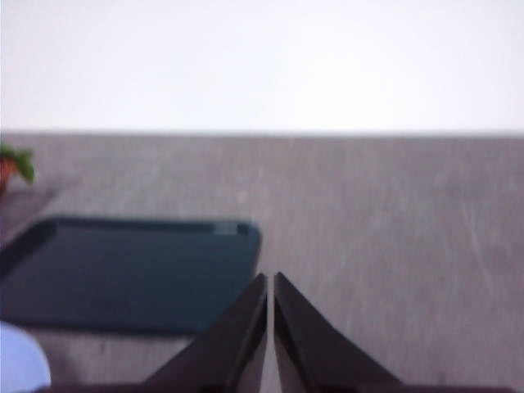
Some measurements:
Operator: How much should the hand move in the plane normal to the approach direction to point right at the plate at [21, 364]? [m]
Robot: Go 0.177 metres left and 0.136 metres down.
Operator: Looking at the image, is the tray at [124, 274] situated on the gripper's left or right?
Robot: Left, that's it.
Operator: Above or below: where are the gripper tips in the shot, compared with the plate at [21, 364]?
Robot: In the shot, the gripper tips are above the plate at [21, 364].
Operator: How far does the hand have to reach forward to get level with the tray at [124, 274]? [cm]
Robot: 20.2 centimetres or so.
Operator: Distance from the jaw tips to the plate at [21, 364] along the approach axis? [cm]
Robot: 9.8 centimetres ahead.
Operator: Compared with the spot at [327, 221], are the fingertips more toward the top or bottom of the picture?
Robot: The fingertips are closer to the bottom edge than the spot at [327, 221].
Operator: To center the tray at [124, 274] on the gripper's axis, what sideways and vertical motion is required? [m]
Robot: You'd move 0.140 metres left and 0.129 metres down.
